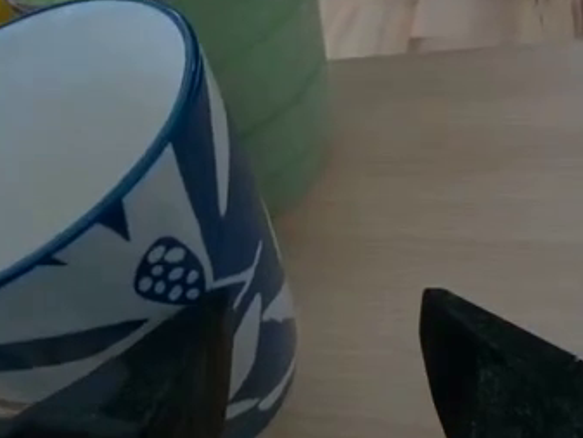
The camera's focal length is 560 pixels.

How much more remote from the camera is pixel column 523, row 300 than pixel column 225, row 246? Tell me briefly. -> My estimate is 0.068 m.
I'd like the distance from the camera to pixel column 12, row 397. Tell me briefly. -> Its depth is about 0.093 m.
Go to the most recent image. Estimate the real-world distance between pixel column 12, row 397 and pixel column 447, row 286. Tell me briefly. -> About 0.126 m.
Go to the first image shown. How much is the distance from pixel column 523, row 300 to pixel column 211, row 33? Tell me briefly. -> About 0.117 m apart.
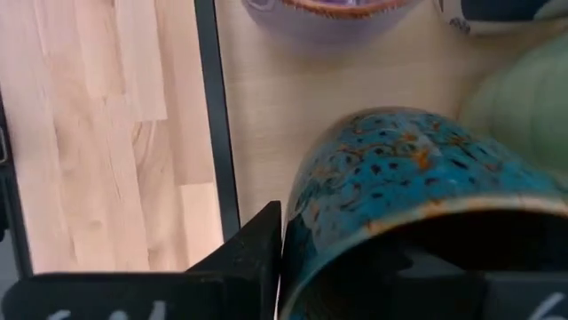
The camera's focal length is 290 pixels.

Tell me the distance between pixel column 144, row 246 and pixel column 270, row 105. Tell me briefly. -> The distance is about 0.269 m.
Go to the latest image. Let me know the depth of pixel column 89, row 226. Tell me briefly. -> Roughly 0.352 m from the viewpoint.
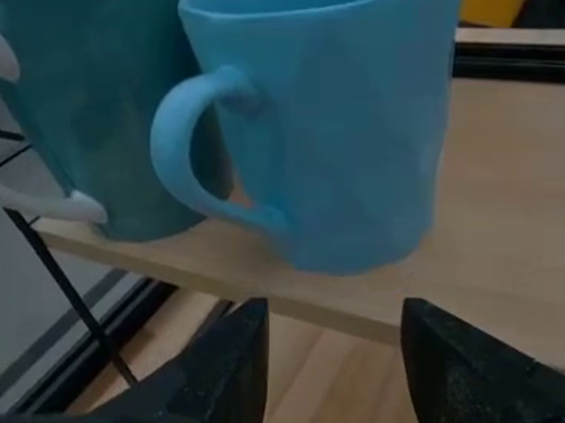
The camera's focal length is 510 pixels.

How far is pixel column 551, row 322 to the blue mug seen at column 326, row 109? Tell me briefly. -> Around 0.095 m, point to point.
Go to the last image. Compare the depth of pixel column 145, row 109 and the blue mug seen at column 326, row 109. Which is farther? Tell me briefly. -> The more distant is pixel column 145, row 109.
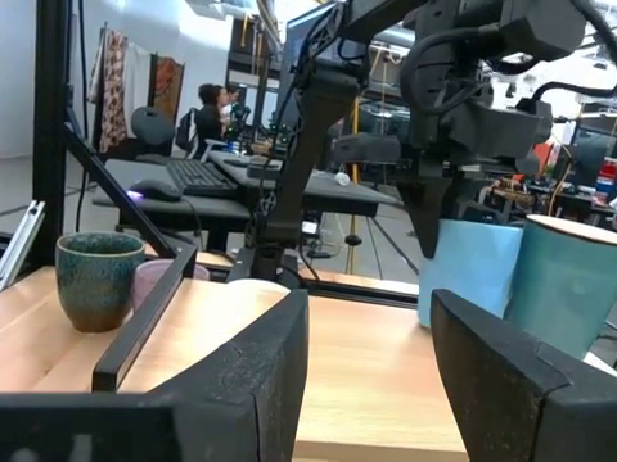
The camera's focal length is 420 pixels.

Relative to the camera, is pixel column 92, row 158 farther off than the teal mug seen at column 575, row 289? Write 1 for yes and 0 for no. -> 1
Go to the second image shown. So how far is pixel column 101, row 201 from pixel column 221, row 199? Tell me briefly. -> About 0.263 m.
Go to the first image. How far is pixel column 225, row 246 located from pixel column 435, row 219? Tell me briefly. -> Around 0.112 m.
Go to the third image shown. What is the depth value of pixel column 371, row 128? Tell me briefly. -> 0.149 m from the camera.
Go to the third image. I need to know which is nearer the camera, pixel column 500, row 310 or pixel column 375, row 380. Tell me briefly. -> I'd say pixel column 500, row 310.
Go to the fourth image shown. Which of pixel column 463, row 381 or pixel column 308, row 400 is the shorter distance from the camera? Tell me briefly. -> Pixel column 463, row 381 is nearer.
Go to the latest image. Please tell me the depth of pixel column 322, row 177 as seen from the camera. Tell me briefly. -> Looks like 1.385 m.
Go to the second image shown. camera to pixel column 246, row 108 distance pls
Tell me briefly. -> Roughly 0.192 m.
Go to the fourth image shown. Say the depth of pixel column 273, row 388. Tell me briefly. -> It's about 0.067 m away.
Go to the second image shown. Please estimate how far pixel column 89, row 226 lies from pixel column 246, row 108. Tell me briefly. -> Around 0.290 m, point to point.
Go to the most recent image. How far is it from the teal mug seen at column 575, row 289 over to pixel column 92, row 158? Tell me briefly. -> It comes to 0.681 m.
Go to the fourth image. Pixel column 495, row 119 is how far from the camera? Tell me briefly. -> I'd say 0.297 m.
